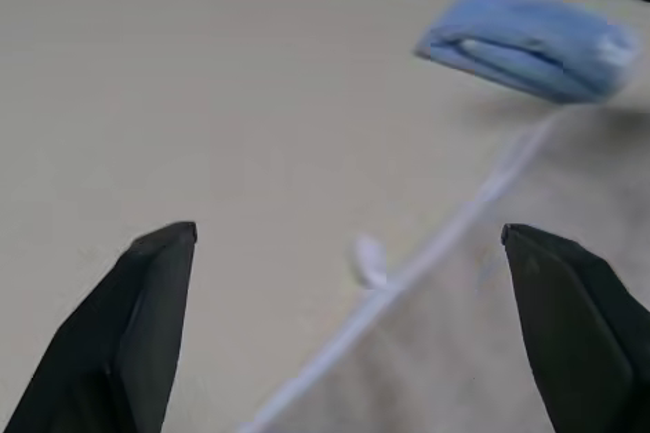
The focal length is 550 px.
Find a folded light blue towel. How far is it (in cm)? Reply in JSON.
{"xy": [532, 43], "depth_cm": 50.1}
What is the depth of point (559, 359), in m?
0.095
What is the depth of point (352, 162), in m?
0.398
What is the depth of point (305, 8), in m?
0.599
